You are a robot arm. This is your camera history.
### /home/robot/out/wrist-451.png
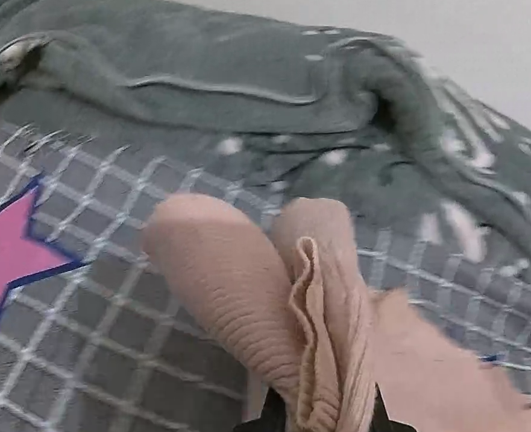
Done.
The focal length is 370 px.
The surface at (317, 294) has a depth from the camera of 11.3 cm.
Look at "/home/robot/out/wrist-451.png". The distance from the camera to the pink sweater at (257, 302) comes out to 11.7 cm.
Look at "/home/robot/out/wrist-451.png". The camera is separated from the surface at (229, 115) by 39.4 cm.
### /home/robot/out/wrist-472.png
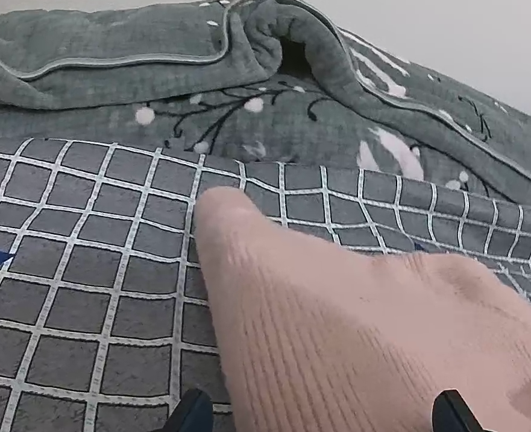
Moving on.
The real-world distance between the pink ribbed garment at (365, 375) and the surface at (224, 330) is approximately 6.5 cm.
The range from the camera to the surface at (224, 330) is 15.7 cm.
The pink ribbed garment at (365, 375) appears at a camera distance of 12.3 cm.
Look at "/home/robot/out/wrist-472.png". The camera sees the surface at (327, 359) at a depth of 12.9 cm.
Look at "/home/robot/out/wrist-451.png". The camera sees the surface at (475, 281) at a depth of 36.6 cm.
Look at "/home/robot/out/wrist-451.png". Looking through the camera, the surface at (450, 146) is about 40.4 cm away.
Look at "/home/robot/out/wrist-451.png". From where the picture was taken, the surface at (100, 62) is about 37.2 cm away.
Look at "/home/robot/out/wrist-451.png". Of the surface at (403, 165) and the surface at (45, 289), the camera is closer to the surface at (45, 289).
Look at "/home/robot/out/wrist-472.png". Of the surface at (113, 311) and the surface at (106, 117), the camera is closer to the surface at (113, 311).
